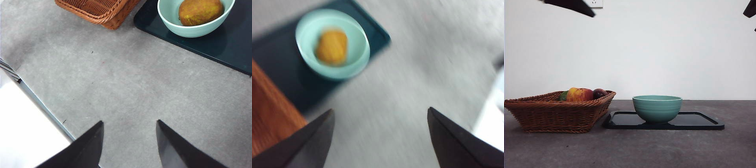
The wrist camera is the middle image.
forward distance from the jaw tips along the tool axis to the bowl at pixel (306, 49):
23.1 centimetres.
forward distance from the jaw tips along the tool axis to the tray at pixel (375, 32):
34.9 centimetres.
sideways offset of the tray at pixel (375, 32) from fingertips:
Left 1.7 centimetres.
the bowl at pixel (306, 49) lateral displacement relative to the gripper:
Left 13.5 centimetres.
